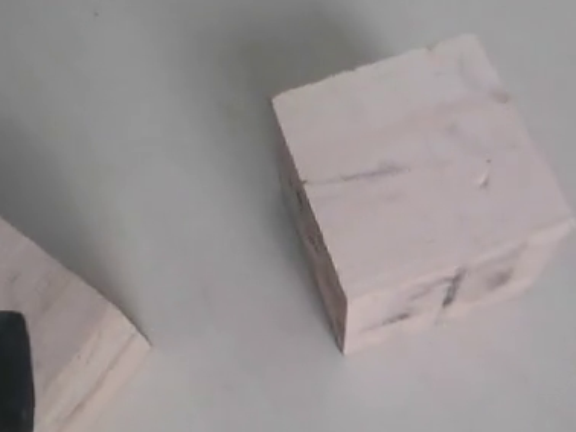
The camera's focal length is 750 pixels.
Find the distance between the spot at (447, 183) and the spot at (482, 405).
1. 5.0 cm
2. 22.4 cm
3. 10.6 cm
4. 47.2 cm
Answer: 3.
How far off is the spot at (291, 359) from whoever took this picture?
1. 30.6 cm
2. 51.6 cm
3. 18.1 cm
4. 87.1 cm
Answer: 1.
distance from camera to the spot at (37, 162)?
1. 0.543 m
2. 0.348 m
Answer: 2.
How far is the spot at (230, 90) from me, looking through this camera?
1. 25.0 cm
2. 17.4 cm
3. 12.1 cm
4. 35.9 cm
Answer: 4.
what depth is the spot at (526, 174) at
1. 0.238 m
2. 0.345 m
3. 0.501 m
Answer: 1.
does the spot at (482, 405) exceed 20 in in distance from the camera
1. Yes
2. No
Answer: 2.
